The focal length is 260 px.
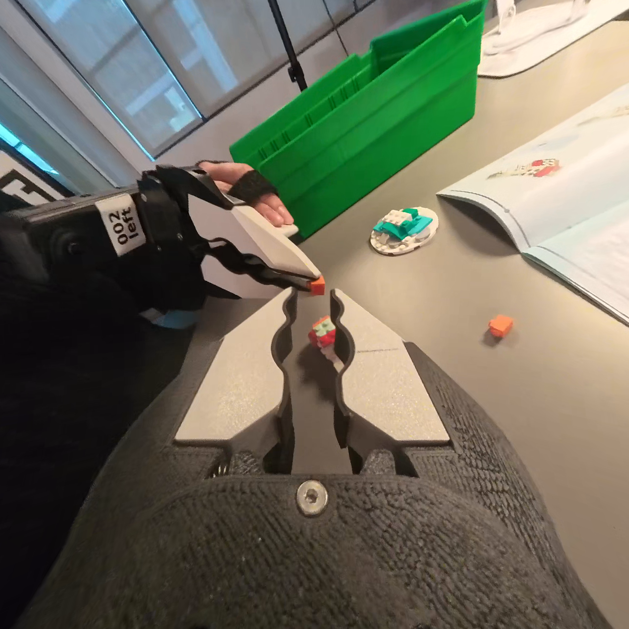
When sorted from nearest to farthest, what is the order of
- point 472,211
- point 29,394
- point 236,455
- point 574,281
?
1. point 236,455
2. point 574,281
3. point 29,394
4. point 472,211

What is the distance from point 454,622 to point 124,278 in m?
0.351

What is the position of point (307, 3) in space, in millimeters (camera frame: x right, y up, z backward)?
(-56, 2356, -1997)

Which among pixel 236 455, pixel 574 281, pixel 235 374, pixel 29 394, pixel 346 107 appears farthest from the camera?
pixel 346 107

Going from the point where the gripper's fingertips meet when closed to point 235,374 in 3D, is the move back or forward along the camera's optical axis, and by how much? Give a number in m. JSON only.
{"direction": "back", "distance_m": 0.071}

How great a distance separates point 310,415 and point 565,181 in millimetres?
242

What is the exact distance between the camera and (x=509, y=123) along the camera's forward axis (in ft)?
0.951

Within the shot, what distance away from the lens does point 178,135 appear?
8.549ft

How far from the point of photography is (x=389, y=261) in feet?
0.805

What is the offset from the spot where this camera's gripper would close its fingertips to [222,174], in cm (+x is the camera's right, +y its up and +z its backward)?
(-6.9, 9.2, -4.6)

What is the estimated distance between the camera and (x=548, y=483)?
116 mm

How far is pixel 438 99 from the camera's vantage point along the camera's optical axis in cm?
29.6

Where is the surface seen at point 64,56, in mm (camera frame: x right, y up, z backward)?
(-2052, 2113, -2162)

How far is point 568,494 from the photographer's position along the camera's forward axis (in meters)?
0.111

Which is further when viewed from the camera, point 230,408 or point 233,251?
point 233,251

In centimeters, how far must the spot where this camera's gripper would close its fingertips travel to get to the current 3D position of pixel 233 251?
7.7

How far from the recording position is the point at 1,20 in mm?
1953

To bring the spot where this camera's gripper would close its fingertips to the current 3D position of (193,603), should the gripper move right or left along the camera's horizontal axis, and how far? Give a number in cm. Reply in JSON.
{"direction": "left", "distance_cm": 1.7}

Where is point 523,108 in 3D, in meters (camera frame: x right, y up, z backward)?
(0.233, 0.230, -0.295)

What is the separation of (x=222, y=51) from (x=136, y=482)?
3.175 meters

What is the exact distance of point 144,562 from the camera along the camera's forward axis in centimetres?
4.3

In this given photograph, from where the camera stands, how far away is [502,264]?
191mm

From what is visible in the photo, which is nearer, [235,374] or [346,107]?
[235,374]

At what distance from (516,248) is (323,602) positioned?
0.231 metres

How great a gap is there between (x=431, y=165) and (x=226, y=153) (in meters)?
2.917

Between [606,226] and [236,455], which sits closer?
[236,455]

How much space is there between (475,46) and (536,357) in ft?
1.095
